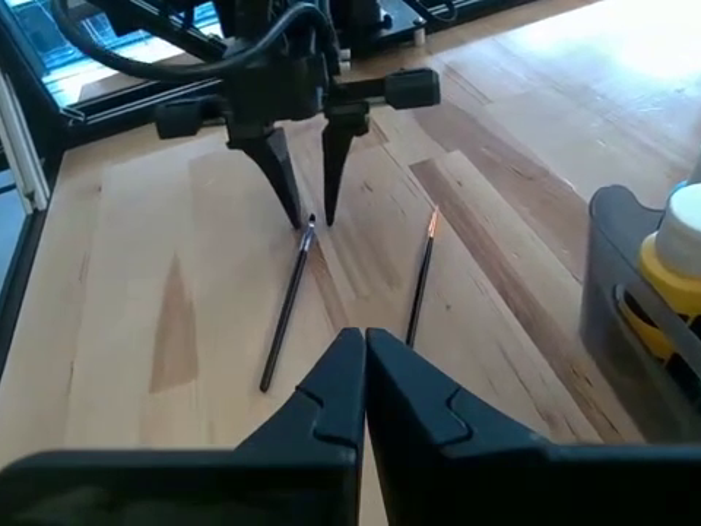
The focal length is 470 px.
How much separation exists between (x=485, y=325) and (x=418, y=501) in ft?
0.688

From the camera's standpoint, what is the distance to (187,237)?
365 mm

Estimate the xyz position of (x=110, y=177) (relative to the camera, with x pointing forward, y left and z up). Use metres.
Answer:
(0.448, 0.235, 0.083)

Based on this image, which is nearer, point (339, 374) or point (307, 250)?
point (339, 374)

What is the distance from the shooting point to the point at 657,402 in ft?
0.657

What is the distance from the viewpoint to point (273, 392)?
258mm

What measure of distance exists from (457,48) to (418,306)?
345 mm

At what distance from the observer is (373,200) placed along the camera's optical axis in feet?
1.169

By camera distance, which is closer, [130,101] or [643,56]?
[643,56]

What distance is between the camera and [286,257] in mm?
329

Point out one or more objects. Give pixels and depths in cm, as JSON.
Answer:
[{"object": "gold ferrule", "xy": [431, 231], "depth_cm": 32.3}]

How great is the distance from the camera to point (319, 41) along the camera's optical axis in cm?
27.2

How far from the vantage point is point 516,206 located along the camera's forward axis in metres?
0.327

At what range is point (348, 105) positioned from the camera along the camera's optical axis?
30.2 centimetres

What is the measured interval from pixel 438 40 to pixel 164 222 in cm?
36.0

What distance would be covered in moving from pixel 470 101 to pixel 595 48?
0.454 ft

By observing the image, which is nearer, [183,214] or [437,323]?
[437,323]

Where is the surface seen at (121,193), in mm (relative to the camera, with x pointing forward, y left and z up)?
(425, 211, 64)
